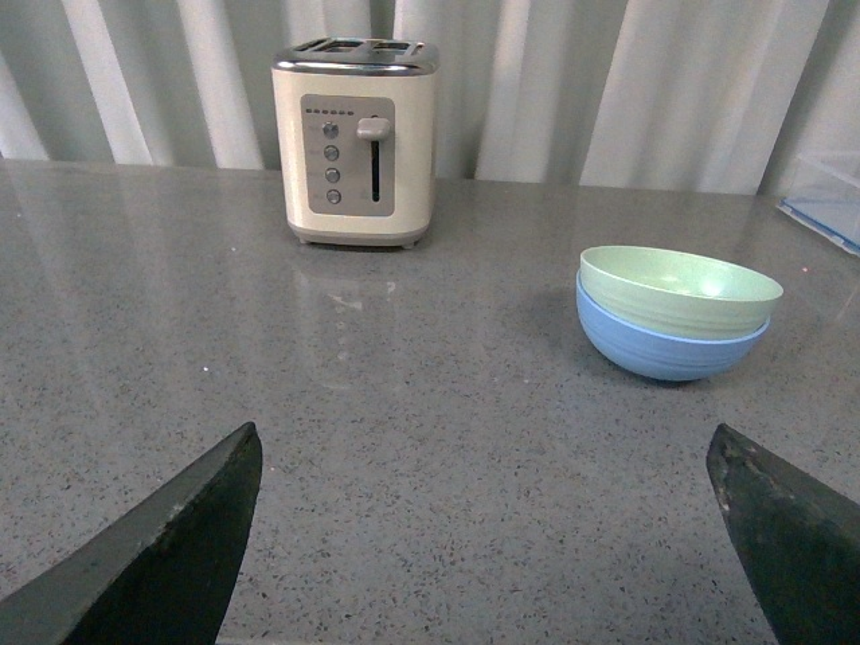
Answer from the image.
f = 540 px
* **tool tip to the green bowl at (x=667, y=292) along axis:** 22.1 centimetres
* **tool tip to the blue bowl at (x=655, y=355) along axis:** 21.8 centimetres
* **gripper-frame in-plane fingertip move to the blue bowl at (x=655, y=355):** right 14.0 centimetres and down 12.1 centimetres
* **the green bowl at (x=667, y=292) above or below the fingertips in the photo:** above
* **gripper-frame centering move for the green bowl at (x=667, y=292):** right 13.9 centimetres and down 7.6 centimetres
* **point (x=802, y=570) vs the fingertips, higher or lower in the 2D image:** lower
